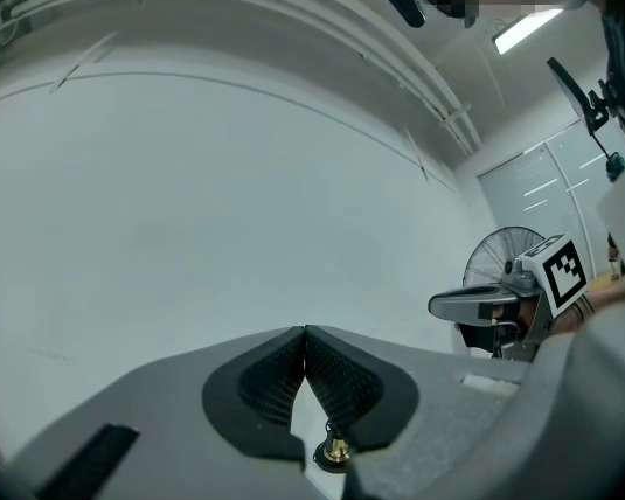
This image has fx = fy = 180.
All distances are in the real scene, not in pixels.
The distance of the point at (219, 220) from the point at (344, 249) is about 43 centimeters.
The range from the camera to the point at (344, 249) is 65 centimeters.
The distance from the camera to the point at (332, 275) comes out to 59 centimeters.
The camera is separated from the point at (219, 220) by 46 centimeters.
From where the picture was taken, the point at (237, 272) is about 45 centimeters away.
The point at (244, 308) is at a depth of 44 centimeters.
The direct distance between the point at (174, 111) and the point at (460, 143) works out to 298 centimeters.
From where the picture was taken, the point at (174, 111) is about 44 centimeters away.
